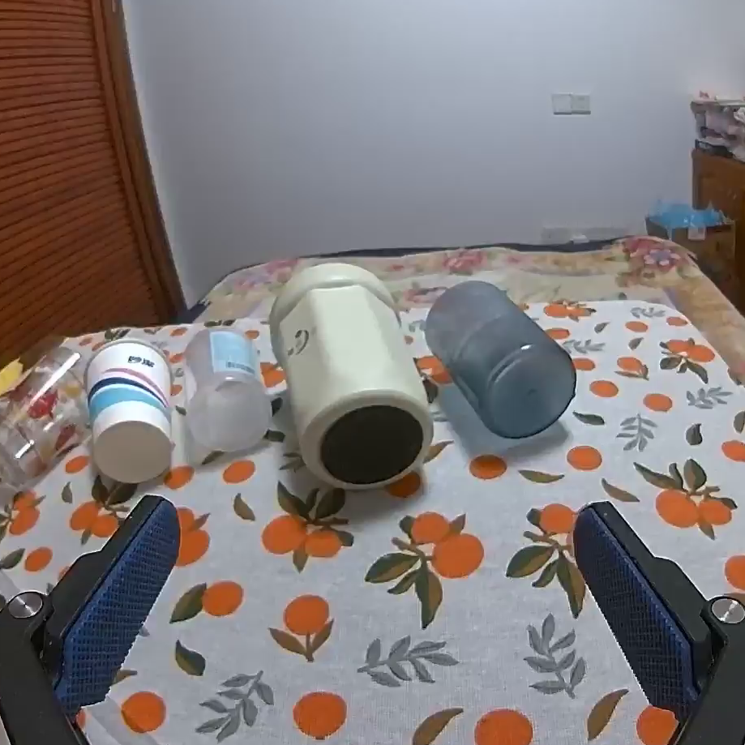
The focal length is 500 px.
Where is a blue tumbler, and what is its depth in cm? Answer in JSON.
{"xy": [518, 381], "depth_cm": 26.3}
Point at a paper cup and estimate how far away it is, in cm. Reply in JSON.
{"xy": [126, 370], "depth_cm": 30.2}
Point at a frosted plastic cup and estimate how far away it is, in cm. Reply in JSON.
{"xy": [229, 413], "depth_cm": 29.7}
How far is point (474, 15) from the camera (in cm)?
166.9
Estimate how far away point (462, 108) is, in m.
1.88
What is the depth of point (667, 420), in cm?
27.7
